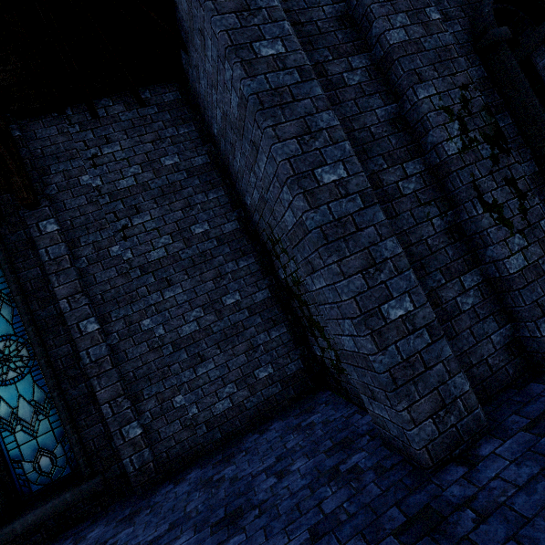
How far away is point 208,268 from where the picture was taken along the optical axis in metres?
5.81

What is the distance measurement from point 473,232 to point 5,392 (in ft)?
25.2

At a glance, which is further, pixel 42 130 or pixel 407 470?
pixel 42 130

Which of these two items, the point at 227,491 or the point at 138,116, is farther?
the point at 138,116

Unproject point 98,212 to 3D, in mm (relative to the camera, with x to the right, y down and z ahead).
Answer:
(-3283, -1138, 5613)

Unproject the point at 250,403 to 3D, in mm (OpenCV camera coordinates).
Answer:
(-403, 2479, 5525)

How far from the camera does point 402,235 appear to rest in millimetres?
3302

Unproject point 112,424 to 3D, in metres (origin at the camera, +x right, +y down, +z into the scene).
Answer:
(-2.68, 2.57, 5.00)

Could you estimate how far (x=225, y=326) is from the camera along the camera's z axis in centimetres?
568

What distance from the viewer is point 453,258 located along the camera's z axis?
3378 mm

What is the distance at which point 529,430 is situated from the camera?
255cm

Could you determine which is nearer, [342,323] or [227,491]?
[342,323]

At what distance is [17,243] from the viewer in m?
5.46

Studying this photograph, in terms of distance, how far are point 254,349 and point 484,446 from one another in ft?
12.6

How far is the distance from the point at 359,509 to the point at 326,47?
16.3 ft

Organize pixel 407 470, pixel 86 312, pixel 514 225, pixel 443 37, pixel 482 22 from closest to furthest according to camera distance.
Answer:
pixel 407 470
pixel 514 225
pixel 443 37
pixel 482 22
pixel 86 312

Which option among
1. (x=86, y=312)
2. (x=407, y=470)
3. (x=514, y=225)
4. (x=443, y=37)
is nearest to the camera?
(x=407, y=470)

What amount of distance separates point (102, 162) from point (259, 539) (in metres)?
6.42

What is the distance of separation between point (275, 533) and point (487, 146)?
475 cm

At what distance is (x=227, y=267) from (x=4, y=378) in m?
4.34

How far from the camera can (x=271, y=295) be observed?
5.96 m

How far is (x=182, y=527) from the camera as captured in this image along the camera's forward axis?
11.6 ft

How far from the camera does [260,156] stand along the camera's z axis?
327 cm
